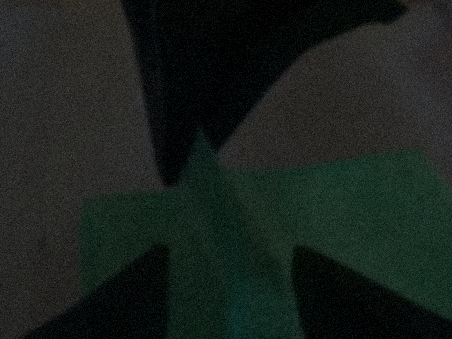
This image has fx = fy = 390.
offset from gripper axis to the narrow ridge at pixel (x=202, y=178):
left by 1.0 centimeters and up by 1.9 centimeters
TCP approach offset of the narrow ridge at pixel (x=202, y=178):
2.2 centimeters
